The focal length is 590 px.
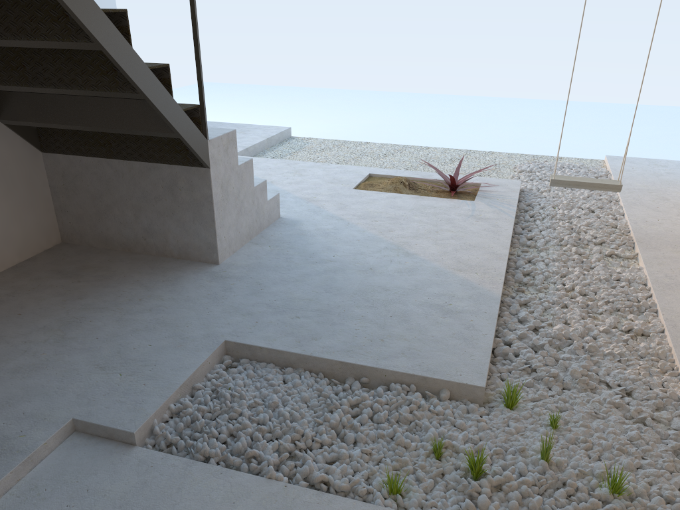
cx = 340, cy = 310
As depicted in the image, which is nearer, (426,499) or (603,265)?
(426,499)

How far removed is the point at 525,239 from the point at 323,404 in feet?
7.71

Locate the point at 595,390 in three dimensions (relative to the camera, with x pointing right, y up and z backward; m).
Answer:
(1.12, -0.35, -2.57)

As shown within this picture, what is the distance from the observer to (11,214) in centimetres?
341

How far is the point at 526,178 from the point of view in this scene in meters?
5.60

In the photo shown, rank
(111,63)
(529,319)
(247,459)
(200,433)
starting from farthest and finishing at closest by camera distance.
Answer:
(529,319) > (111,63) > (200,433) > (247,459)

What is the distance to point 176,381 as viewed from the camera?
7.99 ft

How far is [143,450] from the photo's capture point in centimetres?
215

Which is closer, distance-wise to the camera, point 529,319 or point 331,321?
point 331,321

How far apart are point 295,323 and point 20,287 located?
158 centimetres

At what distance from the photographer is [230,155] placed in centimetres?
344

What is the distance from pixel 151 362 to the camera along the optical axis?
2563mm

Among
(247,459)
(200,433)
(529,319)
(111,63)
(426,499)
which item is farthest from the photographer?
(529,319)

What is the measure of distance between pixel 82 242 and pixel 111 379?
1.66 metres

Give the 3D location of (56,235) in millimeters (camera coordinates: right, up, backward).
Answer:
(-1823, 482, -3765)

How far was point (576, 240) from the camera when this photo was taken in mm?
4170

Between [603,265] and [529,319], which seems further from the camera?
[603,265]

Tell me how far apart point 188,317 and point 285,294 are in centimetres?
53

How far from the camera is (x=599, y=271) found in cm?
367

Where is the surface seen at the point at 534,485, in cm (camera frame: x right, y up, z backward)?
(68, -61, -203)

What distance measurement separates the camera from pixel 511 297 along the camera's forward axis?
3374mm

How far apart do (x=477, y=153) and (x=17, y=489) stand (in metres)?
5.93

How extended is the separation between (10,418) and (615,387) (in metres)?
2.49
